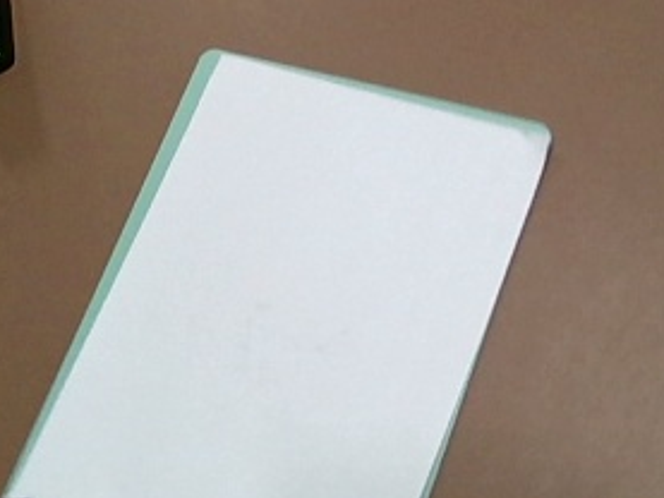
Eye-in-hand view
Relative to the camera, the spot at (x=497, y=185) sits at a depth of 47.5 cm.
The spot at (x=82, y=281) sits 54.6 cm from the camera.
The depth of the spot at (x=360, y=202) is 49.9 cm.
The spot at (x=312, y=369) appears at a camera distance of 48.1 cm.
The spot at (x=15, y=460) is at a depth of 52.6 cm.
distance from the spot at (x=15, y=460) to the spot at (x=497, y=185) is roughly 30.4 cm
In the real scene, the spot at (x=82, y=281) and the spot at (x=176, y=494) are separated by 13.8 cm, point to point.
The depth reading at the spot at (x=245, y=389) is 49.0 cm.
